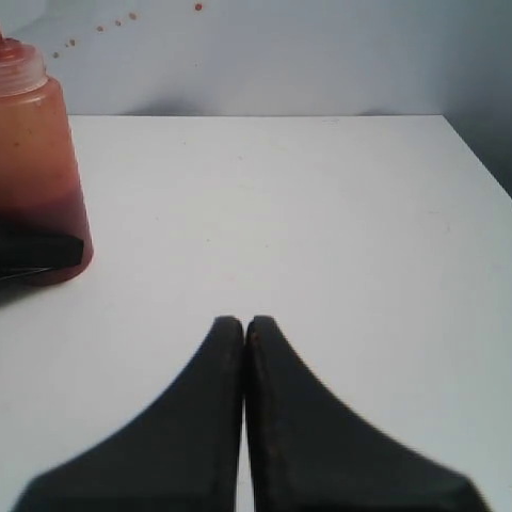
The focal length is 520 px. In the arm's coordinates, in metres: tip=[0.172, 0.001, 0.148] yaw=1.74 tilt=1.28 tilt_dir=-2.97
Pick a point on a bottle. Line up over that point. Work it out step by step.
Bottle: pixel (19, 139)
Going straight down, the gripper lands: below the image
Error right in the image ≈ -0.148 m
Error up in the image ≈ 0.254 m
Image right, in the arm's axes = (cos(yaw), sin(yaw)) = (cos(1.74), sin(1.74)) = (-0.168, 0.986)
Image up, in the arm's axes = (-sin(yaw), cos(yaw)) = (-0.986, -0.168)
Move = error right × image right + error up × image up = -0.148 × (-0.168, 0.986) + 0.254 × (-0.986, -0.168) = (-0.226, -0.189) m
Target = tip + move = (0.172, 0.001) + (-0.226, -0.189) = (-0.054, -0.188) m
Distance to move = √((-0.226)² + (-0.189)²) = 0.295 m
Lined up already (within 0.02 m)? 0.295 ≥ 0.02, so no
